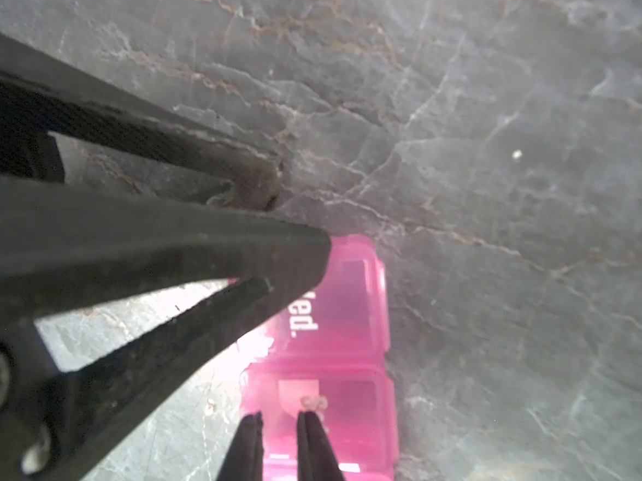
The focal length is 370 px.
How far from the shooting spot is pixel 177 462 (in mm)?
134

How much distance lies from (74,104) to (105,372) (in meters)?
0.05

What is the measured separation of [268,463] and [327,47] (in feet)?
0.36

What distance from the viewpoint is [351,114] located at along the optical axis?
0.344ft

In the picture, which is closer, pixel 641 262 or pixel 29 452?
pixel 29 452

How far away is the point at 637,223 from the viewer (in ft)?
0.34

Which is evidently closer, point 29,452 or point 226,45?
point 29,452

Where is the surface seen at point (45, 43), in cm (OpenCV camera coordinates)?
(-9.3, -6.2, 11.0)

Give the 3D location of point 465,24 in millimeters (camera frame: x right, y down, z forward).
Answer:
(37, -52, 98)

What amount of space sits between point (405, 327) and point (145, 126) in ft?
0.29

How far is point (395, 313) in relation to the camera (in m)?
0.12

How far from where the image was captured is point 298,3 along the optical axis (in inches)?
3.95

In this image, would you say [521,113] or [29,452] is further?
[521,113]

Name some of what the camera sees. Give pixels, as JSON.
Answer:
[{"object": "pink rectangular pillbox", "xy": [349, 327]}]

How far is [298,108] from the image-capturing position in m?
0.11

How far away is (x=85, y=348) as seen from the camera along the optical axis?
5.13 inches

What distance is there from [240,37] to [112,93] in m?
0.04

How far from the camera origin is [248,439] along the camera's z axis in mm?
82
